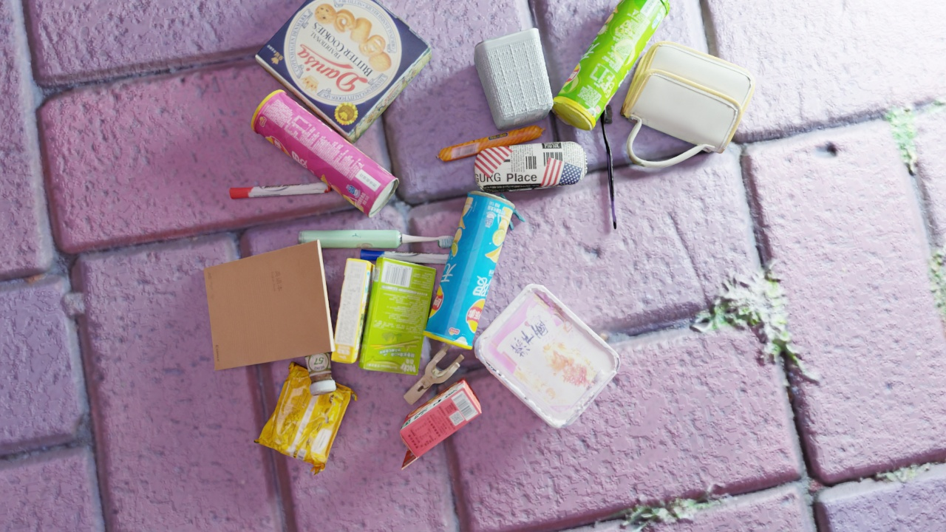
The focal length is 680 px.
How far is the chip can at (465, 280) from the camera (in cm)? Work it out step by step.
Opposite edges: (493, 194), (446, 344)
Real span parallel to the image plane ~ 21.8 cm
Span in pixels = sqrt((493 - 446)**2 + (344 - 194)**2) = 157 px
Distance = focal length * real span / span in pixels = 680 * 21.8 / 157 = 94.4 cm
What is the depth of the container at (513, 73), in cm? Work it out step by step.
Opposite edges: (503, 36), (527, 124)
Real span parallel to the image plane ~ 13.0 cm
Span in pixels = sqrt((527 - 503)**2 + (124 - 36)**2) = 91 px
Distance = focal length * real span / span in pixels = 680 * 13.0 / 91 = 97.1 cm
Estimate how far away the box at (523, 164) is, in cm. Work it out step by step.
Opposite edges: (474, 171), (586, 161)
Real span parallel to the image plane ~ 16.3 cm
Span in pixels = sqrt((586 - 474)**2 + (171 - 161)**2) = 112 px
Distance = focal length * real span / span in pixels = 680 * 16.3 / 112 = 99.0 cm
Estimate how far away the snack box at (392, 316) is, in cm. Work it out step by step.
Opposite edges: (406, 262), (388, 372)
Real span parallel to the image plane ~ 15.7 cm
Span in pixels = sqrt((406 - 388)**2 + (372 - 262)**2) = 111 px
Distance = focal length * real span / span in pixels = 680 * 15.7 / 111 = 96.2 cm
